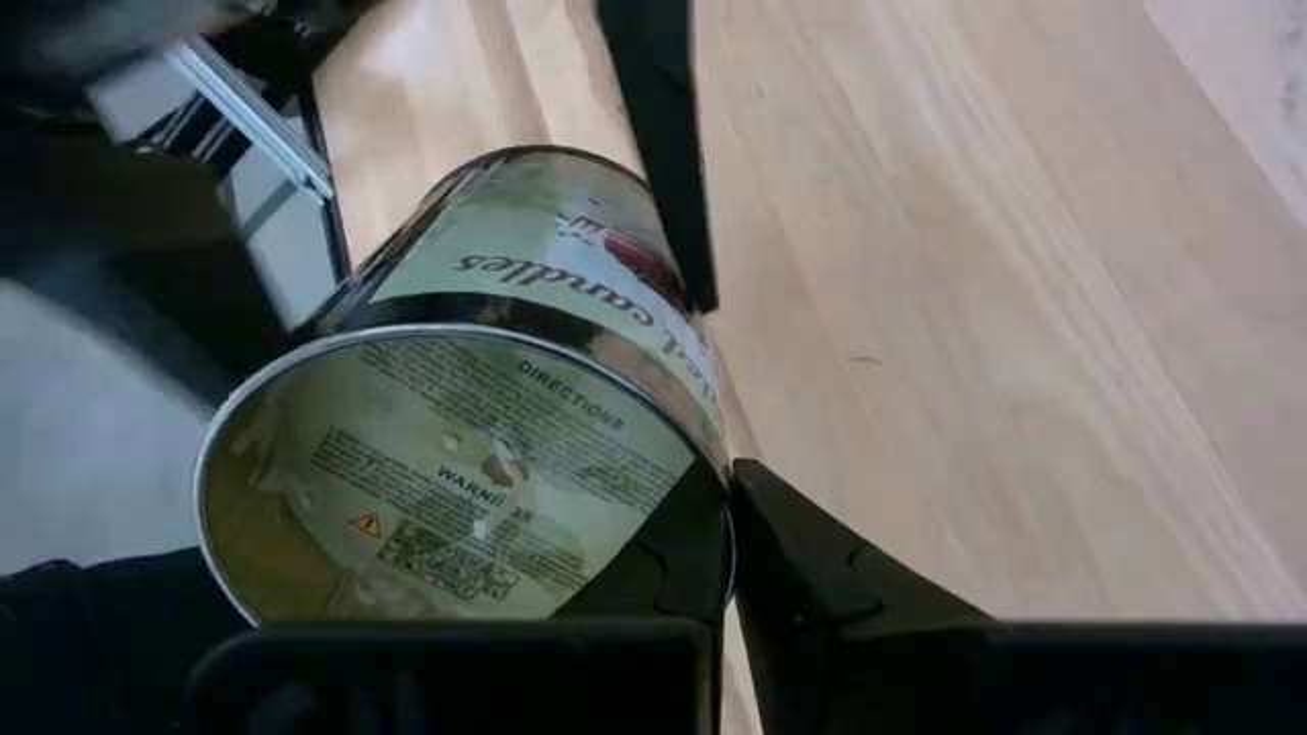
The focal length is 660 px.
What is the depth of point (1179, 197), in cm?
20.8
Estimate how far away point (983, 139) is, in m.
0.24
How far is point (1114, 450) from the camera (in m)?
0.21
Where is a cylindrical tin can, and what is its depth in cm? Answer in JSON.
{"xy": [452, 452], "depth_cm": 11.8}
